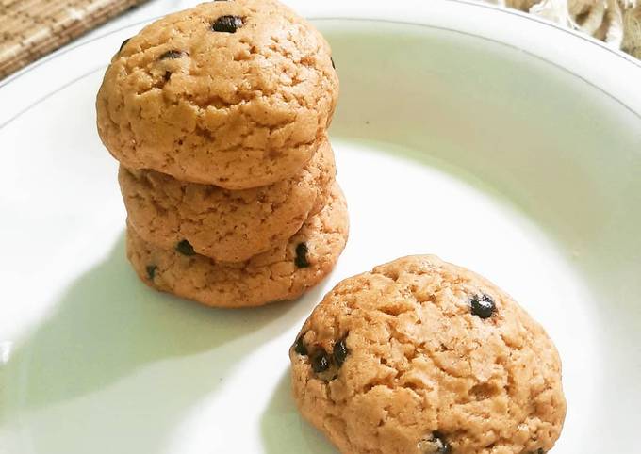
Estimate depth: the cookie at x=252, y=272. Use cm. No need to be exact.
25 centimetres.

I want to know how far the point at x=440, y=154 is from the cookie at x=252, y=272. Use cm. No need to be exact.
8 centimetres.

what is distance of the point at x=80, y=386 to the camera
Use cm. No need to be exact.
24 centimetres.

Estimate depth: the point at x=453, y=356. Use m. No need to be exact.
0.21 metres.

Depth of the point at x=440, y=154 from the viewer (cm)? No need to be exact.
30 centimetres.

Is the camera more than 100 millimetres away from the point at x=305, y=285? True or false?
True.

